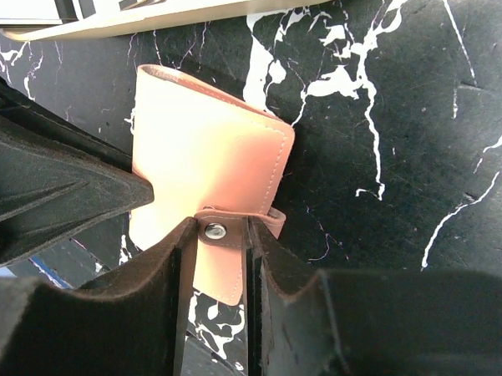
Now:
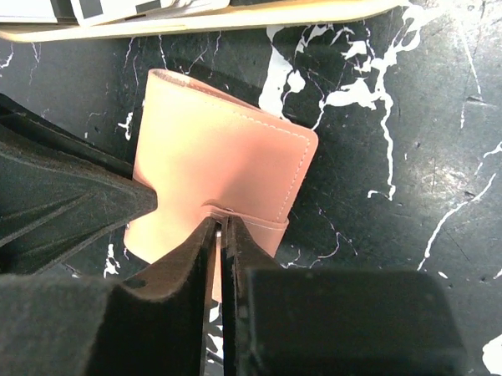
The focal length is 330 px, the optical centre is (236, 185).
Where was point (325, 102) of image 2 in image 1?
[306, 92]
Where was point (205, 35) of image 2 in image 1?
[192, 29]
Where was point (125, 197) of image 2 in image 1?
[119, 187]
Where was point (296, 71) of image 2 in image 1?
[277, 61]
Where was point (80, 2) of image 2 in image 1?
[79, 3]
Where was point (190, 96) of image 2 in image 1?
[174, 89]
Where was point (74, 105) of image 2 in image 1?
[89, 102]
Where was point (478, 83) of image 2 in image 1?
[470, 65]
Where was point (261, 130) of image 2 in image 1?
[238, 122]
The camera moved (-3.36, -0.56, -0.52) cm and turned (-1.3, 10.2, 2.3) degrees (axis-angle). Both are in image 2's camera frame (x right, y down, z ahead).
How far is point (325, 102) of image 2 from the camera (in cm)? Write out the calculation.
In image 1: (306, 92)
Lens distortion: small
Corrected for the turn = (306, 92) rotated by (1.3, -10.2, -2.3) degrees = (243, 84)
Shift in x = 243 - 325 = -82 px
Pixels from centre = 243 - 236 = 7 px
Depth = (focal length * move right - pixels from centre * move ahead) / shift = (330 * (-3.36) - 7 * (-0.52)) / (-82) = (-1108.8 - (-3.64)) / (-82) = -1105.16 / (-82) = 13.5 cm
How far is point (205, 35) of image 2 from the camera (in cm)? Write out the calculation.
In image 1: (192, 29)
Lens distortion: small
Corrected for the turn = (192, 29) rotated by (1.3, -10.2, -2.3) degrees = (122, 16)
Shift in x = 122 - 205 = -83 px
Pixels from centre = 122 - 236 = -114 px
Depth = (focal length * move right - pixels from centre * move ahead) / shift = (330 * (-3.36) - (-114) * (-0.52)) / (-83) = (-1108.8 - 59.28) / (-83) = -1168.08 / (-83) = 14.1 cm
